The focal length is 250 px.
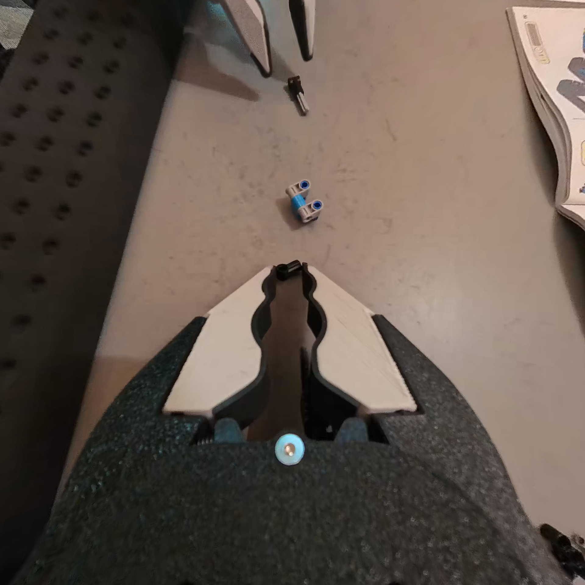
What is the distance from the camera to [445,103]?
187 mm

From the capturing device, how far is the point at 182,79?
188 mm

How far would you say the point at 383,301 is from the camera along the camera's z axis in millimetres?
154

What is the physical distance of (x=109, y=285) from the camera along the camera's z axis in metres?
0.148

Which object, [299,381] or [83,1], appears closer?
[299,381]

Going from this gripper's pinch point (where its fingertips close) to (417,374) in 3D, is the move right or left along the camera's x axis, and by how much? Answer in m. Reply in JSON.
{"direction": "right", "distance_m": 0.037}

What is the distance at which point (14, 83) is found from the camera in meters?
0.159

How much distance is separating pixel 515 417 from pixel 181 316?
20.2cm

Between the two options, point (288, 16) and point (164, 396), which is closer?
point (164, 396)

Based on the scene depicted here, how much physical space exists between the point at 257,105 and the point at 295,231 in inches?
4.16

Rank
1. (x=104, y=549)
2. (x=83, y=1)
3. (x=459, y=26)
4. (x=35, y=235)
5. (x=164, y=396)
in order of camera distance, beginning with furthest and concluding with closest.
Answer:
(x=459, y=26) > (x=83, y=1) > (x=35, y=235) > (x=164, y=396) > (x=104, y=549)

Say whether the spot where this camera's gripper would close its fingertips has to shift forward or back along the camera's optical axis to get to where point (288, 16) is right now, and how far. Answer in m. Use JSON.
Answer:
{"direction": "forward", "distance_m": 0.052}

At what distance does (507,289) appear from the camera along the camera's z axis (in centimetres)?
15.6

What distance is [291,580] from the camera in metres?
0.036

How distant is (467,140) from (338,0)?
0.166 metres

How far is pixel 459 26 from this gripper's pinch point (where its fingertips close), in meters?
0.255

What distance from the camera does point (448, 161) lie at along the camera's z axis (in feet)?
0.579

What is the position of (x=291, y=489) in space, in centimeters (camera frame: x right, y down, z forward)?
(0.0, 3.7, 4.6)

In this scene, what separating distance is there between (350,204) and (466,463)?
151 millimetres

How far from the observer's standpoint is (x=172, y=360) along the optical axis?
7.6 centimetres

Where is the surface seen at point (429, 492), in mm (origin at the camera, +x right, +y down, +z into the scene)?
(25, 37, 45)

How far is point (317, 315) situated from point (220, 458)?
0.062m

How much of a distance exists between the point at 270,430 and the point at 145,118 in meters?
0.216

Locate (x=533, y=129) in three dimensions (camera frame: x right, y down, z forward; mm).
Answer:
(180, -122, 183)

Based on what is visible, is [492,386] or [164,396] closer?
[164,396]

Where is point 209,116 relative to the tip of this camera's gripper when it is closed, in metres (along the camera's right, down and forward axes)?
(-0.060, -0.115, 0.029)

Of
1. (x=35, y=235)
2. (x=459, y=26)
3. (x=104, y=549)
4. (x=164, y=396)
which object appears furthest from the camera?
(x=459, y=26)
